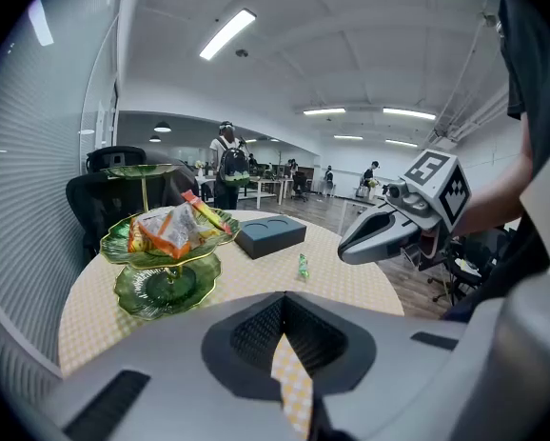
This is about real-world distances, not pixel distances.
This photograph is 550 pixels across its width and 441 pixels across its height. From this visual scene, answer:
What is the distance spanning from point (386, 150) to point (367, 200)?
4753mm

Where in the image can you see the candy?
(304, 266)

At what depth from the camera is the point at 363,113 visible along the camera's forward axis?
355.2 cm

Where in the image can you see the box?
(271, 235)

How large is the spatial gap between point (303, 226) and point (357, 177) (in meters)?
6.174

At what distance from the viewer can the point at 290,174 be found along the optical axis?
5107 mm

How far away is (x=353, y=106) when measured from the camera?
3.231m

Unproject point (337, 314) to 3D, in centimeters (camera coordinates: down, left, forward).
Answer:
(5.1, -3.3, 6.5)

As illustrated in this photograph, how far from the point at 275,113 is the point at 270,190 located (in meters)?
2.636

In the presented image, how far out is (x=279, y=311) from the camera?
3.79 inches

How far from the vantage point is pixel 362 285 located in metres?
0.346

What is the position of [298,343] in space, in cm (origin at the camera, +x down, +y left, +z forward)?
(8.7, -1.6, 8.2)

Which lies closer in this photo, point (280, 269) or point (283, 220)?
point (280, 269)

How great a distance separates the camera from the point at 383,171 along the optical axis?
4746mm

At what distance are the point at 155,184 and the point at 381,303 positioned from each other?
3.319 ft

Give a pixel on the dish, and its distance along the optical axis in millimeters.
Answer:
(166, 284), 276 millimeters

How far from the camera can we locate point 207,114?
113.51 inches

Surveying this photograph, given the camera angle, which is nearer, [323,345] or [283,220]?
[323,345]

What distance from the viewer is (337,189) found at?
19.480 ft

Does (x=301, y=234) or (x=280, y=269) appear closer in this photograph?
(x=280, y=269)
